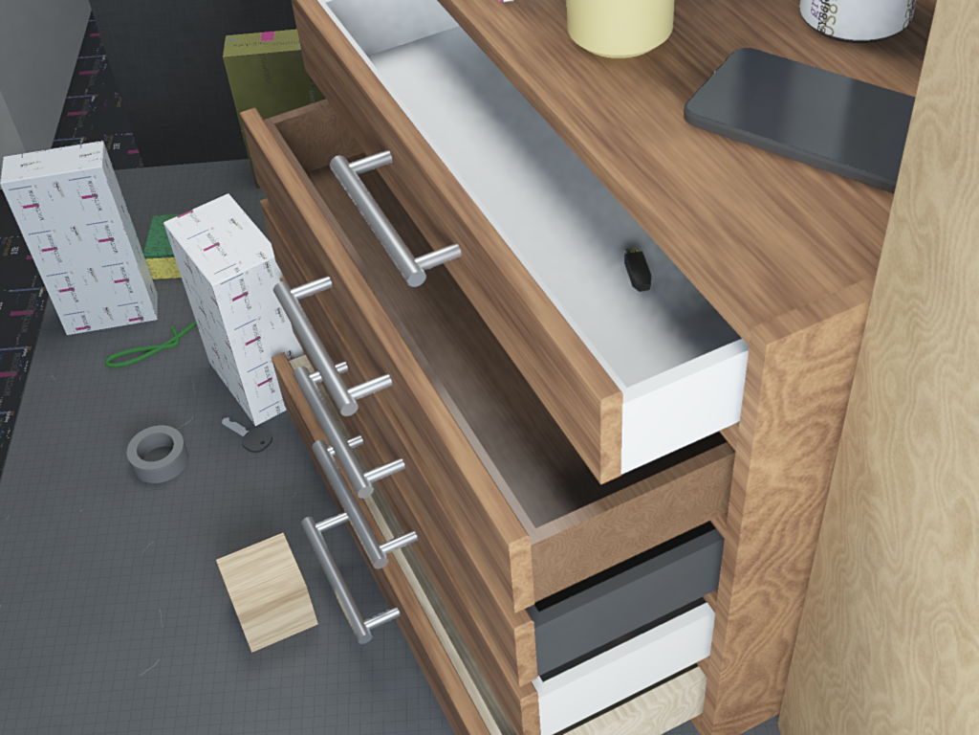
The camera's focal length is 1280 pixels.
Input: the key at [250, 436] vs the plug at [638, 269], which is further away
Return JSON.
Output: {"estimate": "key"}
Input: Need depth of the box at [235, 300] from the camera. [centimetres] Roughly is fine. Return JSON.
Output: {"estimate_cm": 102}
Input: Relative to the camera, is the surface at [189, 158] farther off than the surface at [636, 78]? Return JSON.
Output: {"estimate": true}
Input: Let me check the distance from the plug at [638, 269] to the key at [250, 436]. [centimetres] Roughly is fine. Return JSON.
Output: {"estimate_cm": 50}
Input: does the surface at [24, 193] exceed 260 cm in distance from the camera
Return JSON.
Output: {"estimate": false}
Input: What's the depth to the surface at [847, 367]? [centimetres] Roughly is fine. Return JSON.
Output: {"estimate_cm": 64}
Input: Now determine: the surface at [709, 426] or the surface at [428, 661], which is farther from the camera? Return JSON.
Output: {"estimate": "surface at [428, 661]"}
